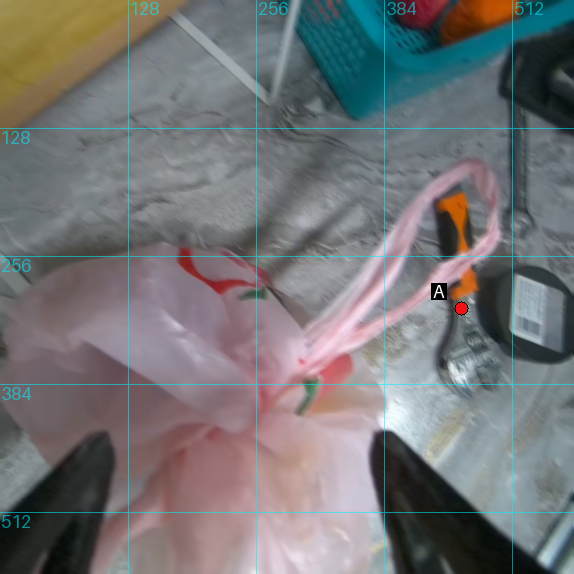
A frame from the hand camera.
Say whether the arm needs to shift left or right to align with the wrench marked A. right
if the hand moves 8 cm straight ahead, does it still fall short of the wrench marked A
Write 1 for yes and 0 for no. 1
